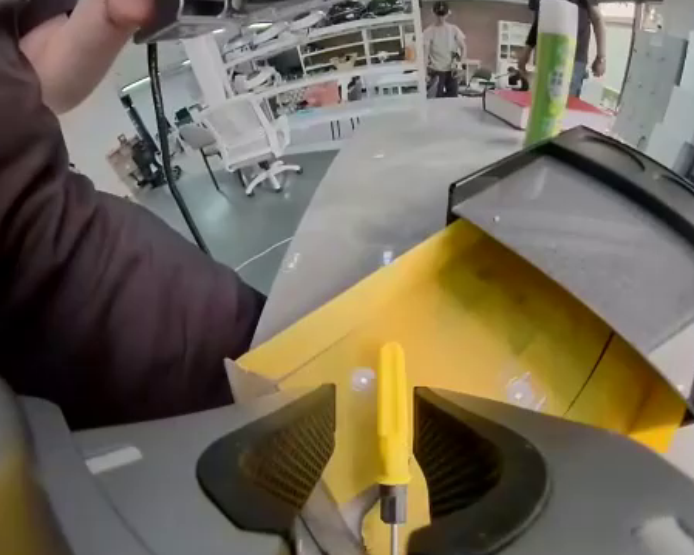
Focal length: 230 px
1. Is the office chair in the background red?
No, the chair is white.
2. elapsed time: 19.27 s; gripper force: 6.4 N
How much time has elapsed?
The elapsed time is 19.27 s.
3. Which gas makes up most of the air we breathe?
Nitrogen.
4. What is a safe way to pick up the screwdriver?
Grip it by the handle.
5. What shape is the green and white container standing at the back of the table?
It is a tall cylinder.
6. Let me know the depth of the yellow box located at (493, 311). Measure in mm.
152mm
